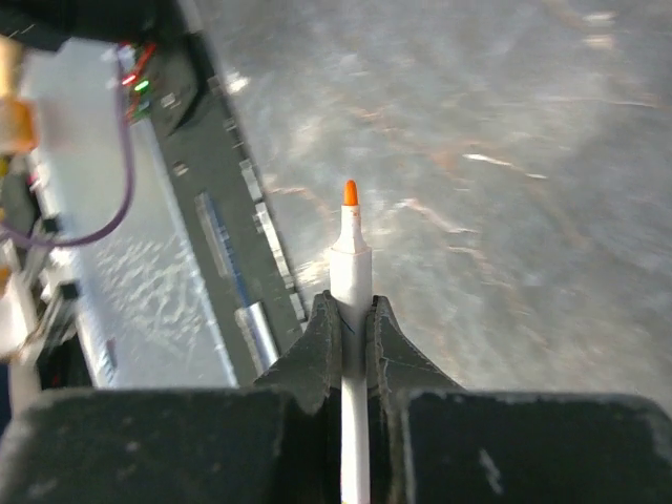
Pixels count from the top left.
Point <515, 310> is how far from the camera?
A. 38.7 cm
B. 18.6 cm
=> B.
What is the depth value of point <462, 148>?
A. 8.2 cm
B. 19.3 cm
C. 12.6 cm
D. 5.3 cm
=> B.
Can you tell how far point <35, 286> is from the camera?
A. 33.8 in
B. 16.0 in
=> A.
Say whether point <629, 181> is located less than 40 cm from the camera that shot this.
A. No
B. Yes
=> B.
